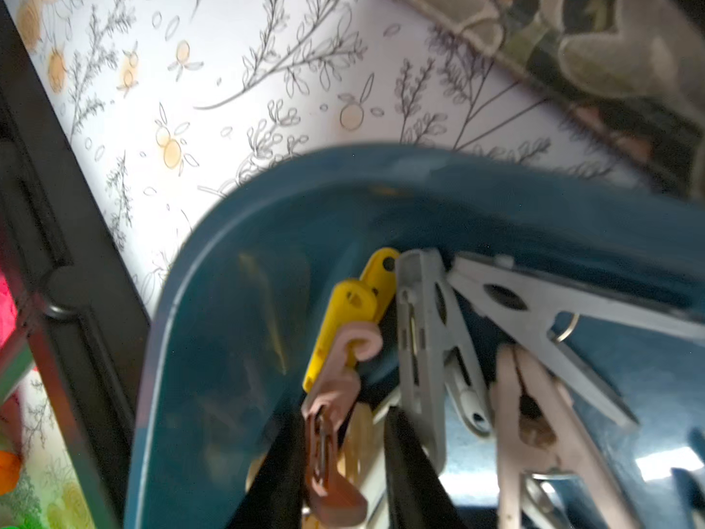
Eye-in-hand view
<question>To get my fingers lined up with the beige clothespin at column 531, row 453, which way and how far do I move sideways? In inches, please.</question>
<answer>Right by 1.9 inches</answer>
